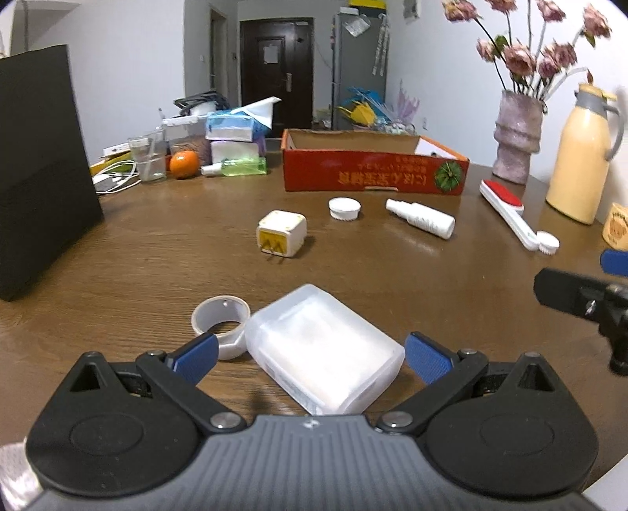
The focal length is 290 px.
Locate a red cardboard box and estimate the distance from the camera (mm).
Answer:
(372, 171), 452 mm

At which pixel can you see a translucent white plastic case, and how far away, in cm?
(323, 348), 15.6 cm

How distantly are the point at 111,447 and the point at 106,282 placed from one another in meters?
0.29

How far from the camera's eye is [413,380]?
0.601 ft

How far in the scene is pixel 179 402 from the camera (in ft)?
0.21

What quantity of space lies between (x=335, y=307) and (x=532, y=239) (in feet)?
1.08

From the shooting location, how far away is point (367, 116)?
245.3 cm

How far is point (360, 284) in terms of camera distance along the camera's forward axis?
27.2 centimetres

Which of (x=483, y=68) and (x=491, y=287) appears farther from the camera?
(x=483, y=68)

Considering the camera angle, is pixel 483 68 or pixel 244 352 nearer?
pixel 244 352

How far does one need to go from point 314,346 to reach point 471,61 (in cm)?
162.2

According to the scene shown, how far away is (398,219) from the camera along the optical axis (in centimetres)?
38.9

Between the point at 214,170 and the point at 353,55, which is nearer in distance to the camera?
the point at 214,170

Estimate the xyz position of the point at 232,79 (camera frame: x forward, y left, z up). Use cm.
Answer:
(368.6, 120.1, 274.9)

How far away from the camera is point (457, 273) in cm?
28.8

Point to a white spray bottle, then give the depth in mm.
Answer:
[421,219], 353 mm

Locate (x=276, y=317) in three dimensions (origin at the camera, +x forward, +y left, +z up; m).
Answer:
(0.176, 0.022, -0.033)

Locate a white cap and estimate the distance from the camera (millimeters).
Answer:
(344, 207), 379 millimeters

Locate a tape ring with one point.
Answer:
(220, 316)

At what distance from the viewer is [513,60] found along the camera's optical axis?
0.38 meters

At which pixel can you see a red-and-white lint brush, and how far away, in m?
(506, 206), 0.400 m

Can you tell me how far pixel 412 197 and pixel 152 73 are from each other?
112.85 inches

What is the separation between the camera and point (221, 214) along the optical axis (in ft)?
1.31
